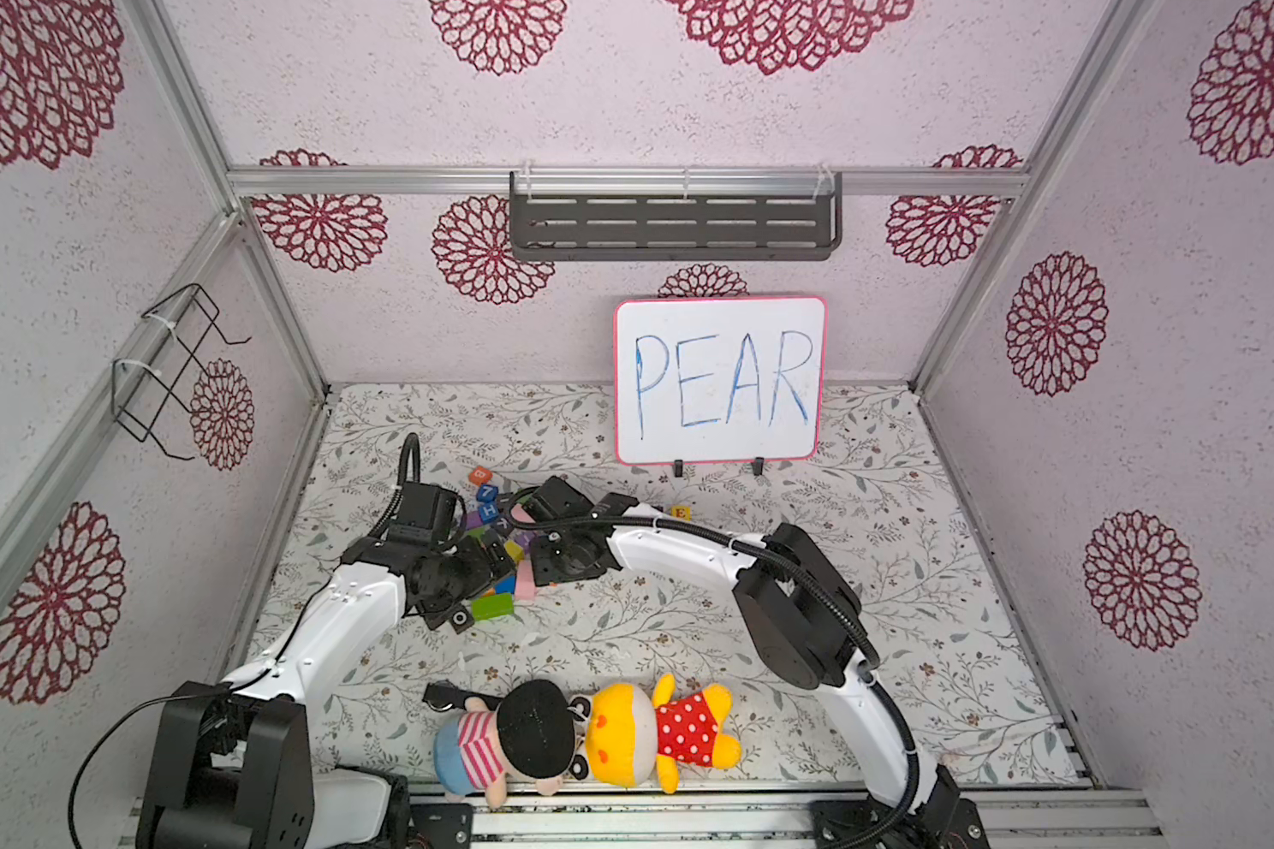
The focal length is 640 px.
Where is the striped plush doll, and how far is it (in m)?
(528, 737), 0.743 m
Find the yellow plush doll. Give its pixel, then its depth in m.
(631, 736), 0.763 m
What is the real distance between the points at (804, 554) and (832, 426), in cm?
65.9
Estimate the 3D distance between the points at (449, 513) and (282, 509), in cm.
54.5
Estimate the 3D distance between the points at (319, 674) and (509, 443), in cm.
69.6
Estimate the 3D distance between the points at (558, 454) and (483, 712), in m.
0.468
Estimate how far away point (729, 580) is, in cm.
58.6
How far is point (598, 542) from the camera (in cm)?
70.3
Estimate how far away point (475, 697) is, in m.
0.839
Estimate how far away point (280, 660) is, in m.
0.478
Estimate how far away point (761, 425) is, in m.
1.083
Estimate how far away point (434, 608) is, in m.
0.791
